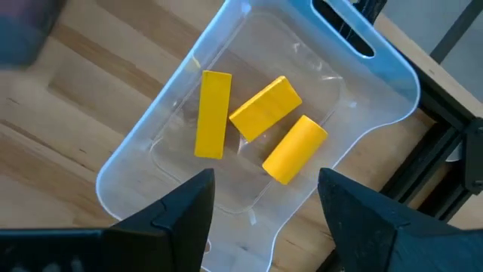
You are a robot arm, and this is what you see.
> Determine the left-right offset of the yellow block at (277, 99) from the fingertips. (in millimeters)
Right 16 mm.
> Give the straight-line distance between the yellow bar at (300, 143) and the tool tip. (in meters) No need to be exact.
0.12 m.
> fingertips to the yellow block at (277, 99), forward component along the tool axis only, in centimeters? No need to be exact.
12 cm.
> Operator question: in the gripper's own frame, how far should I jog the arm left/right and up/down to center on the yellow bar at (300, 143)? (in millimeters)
Right 38 mm / down 27 mm.
